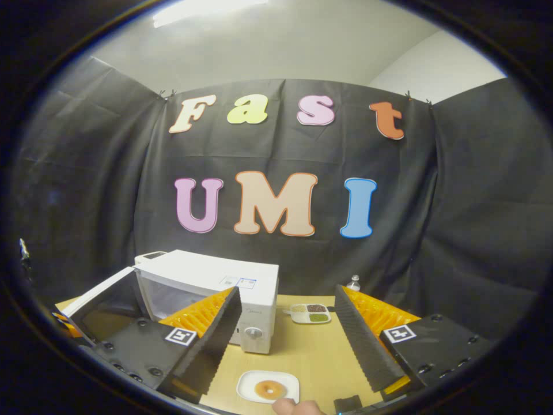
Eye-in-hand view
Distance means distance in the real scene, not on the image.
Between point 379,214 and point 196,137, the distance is 1.052 metres.
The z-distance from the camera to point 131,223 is 0.887 metres.
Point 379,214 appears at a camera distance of 0.781 metres.
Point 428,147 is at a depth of 0.701 metres.
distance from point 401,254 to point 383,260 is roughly 0.115 metres
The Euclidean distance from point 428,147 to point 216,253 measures 1.304 metres.
